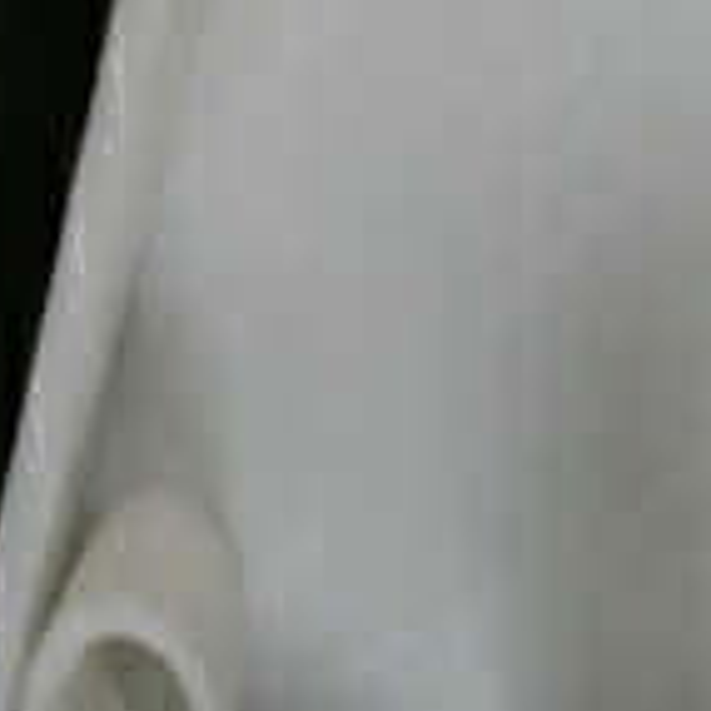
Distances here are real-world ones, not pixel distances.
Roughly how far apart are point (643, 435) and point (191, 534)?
0.281 feet

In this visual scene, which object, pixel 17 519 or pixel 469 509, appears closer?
pixel 17 519

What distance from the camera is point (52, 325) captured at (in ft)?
0.398

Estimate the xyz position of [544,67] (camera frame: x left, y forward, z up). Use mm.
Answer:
(-33, 138, 28)

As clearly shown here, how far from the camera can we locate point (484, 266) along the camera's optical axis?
0.143 meters

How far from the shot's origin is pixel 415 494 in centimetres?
15.0

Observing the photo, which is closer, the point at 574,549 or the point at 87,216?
the point at 87,216

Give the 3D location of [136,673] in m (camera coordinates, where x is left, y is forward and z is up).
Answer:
(0.043, 0.155, -0.035)

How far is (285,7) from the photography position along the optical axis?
0.138m

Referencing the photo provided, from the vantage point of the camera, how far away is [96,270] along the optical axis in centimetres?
12.0

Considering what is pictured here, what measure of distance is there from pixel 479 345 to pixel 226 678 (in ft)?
0.187

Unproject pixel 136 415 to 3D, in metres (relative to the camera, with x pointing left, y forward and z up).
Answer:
(0.041, 0.150, -0.006)

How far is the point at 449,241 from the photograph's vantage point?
0.143 meters

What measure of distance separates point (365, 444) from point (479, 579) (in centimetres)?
2.7

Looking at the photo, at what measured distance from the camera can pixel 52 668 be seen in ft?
0.425

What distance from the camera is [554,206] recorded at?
141 millimetres

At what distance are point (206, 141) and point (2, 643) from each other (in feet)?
0.188

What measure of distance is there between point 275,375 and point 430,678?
0.046m

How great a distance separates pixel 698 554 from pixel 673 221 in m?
0.038

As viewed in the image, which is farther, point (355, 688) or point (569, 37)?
point (355, 688)

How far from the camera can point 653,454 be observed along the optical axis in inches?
5.79
